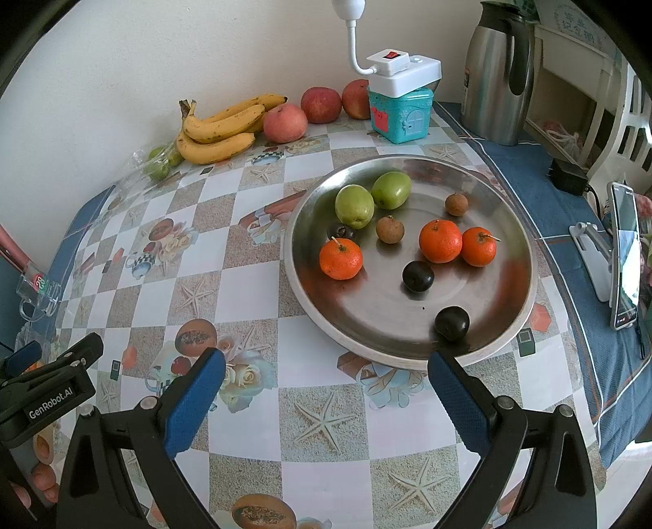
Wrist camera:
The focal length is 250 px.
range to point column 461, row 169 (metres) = 0.232
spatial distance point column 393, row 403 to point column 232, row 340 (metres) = 0.147
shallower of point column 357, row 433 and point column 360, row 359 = point column 357, row 433
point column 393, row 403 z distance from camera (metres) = 0.164
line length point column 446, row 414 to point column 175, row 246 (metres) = 0.350
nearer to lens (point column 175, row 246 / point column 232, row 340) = point column 232, row 340
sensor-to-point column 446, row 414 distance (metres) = 0.151
